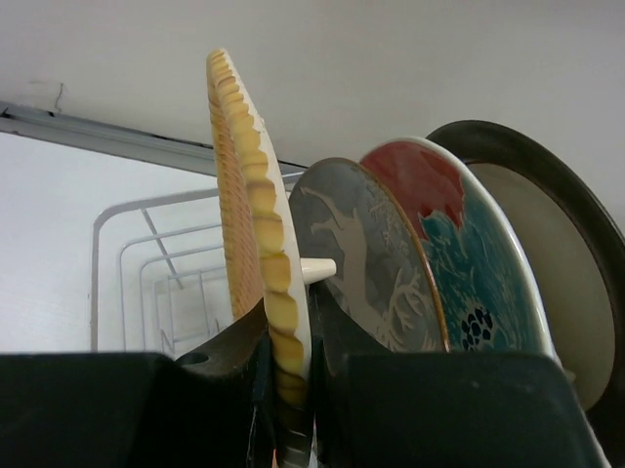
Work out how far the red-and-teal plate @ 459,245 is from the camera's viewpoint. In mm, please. Roughly 205mm.
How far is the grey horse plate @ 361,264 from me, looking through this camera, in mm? It's roughly 221mm from the lens.
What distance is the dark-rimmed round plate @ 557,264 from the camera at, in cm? 18.4cm, roughly.
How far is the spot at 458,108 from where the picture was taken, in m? It's 0.365m away.
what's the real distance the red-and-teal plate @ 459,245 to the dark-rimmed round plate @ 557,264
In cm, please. Estimated: 4.6cm.
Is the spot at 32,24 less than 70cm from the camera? yes
